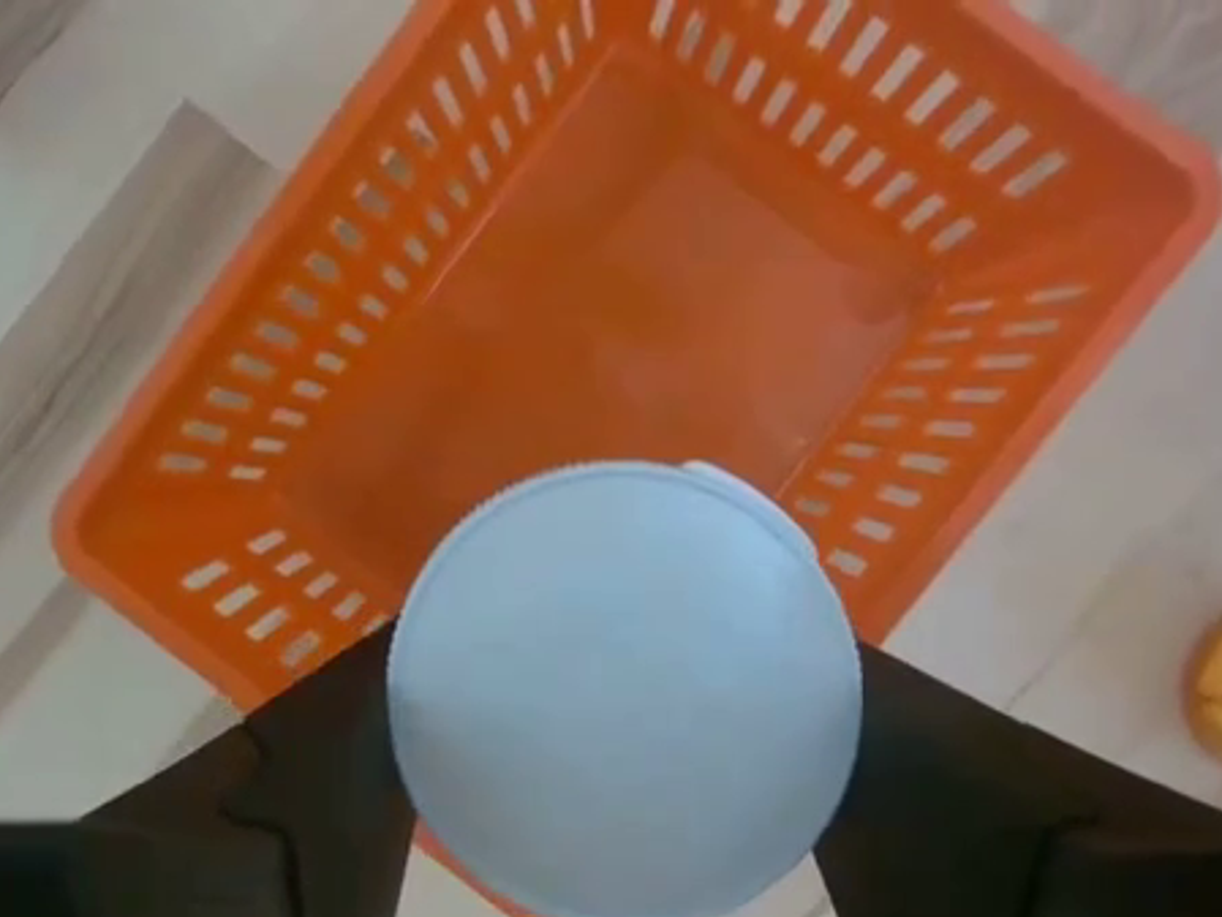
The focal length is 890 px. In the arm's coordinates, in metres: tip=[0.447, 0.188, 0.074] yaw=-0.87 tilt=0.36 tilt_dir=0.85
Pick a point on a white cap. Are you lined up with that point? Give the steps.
White cap: at (627, 665)
Spot straight below the gripper: (600, 645)
Gap right in the image ≈ 0.002 m
Gap up in the image ≈ 0.004 m
Image right, in the arm's axes = (cos(yaw), sin(yaw)) = (cos(-0.87), sin(-0.87)) = (0.645, -0.764)
Image up, in the arm's axes = (-sin(yaw), cos(yaw)) = (0.764, 0.645)
Move = gap right × image right + gap up × image up = 0.002 × (0.645, -0.764) + 0.004 × (0.764, 0.645) = (0.004, 0.001) m
New position = tip + move = (0.447, 0.188) + (0.004, 0.001) = (0.451, 0.189) m
Distance to move = √(0.004² + 0.001²) = 0.004 m
Lined up (within 0.02 m)? 0.004 < 0.02, so yes
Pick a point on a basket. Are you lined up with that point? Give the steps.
Basket: at (771, 240)
Spot straight below the gripper: (600, 645)
Gap right in the image ≈ 0.039 m
Gap up in the image ≈ 0.071 m
Image right, in the arm's axes = (cos(yaw), sin(yaw)) = (cos(-0.87), sin(-0.87)) = (0.645, -0.764)
Image up, in the arm's axes = (-sin(yaw), cos(yaw)) = (0.764, 0.645)
Move = gap right × image right + gap up × image up = 0.039 × (0.645, -0.764) + 0.071 × (0.764, 0.645) = (0.079, 0.016) m
New position = tip + move = (0.447, 0.188) + (0.079, 0.016) = (0.526, 0.204) m
Distance to move = √(0.079² + 0.016²) = 0.081 m
Lined up (within 0.02 m)? 0.081 ≥ 0.02, so no
